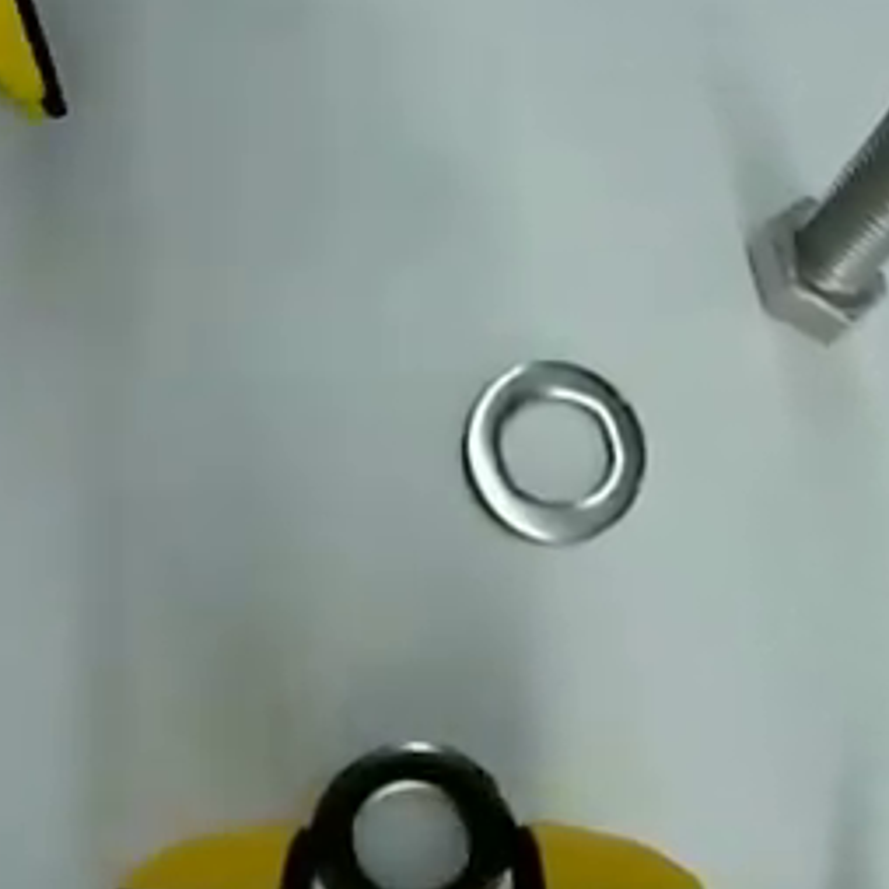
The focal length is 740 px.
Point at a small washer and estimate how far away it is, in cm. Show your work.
Pixel: (540, 383)
Endpoints: (487, 387), (618, 518)
Apparent span = sqrt((618 - 487)^2 + (518 - 387)^2) = 185 px
True span ≈ 3.5 cm
Distance = focal length * true span / apparent span = 740 * 3.5 / 185 = 14.0 cm
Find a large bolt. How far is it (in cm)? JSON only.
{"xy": [820, 253], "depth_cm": 12.8}
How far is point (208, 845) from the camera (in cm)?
9.5
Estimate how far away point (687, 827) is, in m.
0.123
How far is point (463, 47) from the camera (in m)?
0.163
